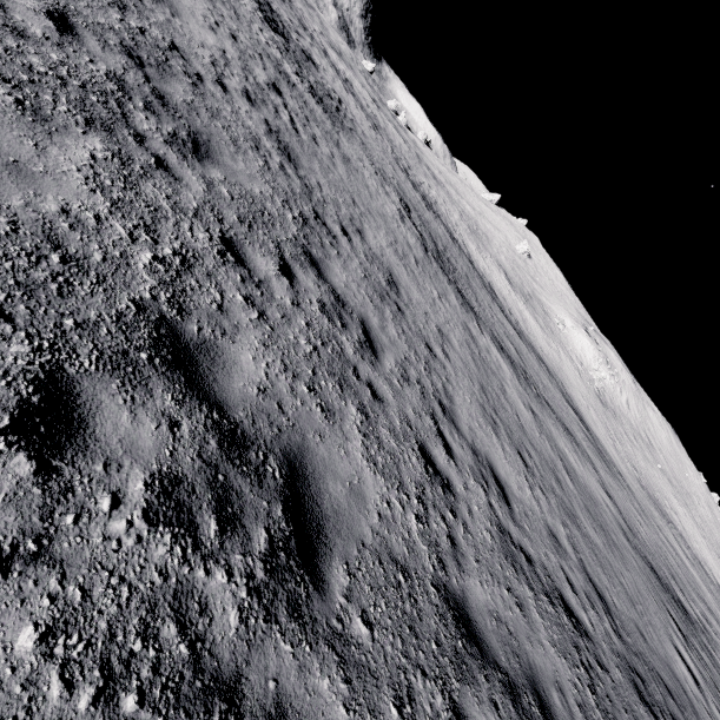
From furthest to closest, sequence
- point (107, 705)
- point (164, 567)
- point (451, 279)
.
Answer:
1. point (451, 279)
2. point (164, 567)
3. point (107, 705)

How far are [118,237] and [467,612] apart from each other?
5.40m

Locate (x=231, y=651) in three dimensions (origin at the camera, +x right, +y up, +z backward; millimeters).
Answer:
(-743, -1687, -2161)

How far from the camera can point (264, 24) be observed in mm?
18675

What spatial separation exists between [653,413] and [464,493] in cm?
7765

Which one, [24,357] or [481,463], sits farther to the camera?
[481,463]

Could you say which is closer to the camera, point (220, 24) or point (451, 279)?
point (220, 24)

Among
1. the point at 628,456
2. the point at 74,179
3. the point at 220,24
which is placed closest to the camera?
the point at 74,179

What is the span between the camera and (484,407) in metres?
10.4

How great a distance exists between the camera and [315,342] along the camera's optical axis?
5.24 m

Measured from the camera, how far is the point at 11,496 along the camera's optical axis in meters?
1.82

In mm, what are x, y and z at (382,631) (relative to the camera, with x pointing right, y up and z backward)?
(190, -2284, -3142)

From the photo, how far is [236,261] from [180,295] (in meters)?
1.33

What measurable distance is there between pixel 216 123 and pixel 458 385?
25.2 ft

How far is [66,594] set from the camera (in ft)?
5.79

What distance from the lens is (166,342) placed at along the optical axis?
3223mm

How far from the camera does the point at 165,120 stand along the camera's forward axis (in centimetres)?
561

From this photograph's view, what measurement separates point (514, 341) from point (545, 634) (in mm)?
22335

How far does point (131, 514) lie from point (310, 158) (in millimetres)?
11035

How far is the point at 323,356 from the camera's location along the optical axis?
17.0 ft

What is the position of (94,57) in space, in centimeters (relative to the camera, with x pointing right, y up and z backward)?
(-352, 402, -508)

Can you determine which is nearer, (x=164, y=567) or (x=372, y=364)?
(x=164, y=567)

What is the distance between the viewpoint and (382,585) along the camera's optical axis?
3.48 m
